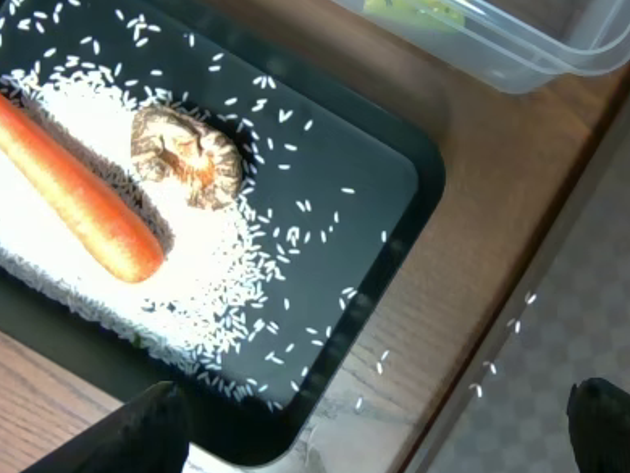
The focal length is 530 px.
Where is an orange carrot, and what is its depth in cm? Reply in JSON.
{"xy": [115, 236], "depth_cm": 26.1}
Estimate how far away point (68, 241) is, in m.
0.290
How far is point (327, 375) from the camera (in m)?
0.291
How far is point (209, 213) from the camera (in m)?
0.288
